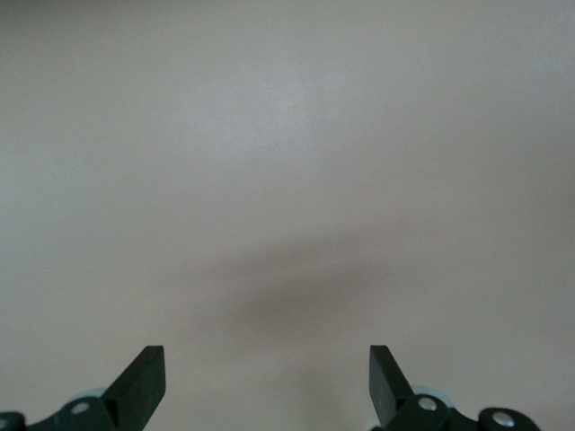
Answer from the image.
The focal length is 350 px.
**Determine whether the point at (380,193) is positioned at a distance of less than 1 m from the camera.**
yep

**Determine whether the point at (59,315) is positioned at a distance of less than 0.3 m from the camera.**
nope

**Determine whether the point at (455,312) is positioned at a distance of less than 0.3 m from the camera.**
nope

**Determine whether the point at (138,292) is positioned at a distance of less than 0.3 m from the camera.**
nope

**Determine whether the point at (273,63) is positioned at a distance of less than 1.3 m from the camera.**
yep

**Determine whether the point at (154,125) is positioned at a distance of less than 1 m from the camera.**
yep

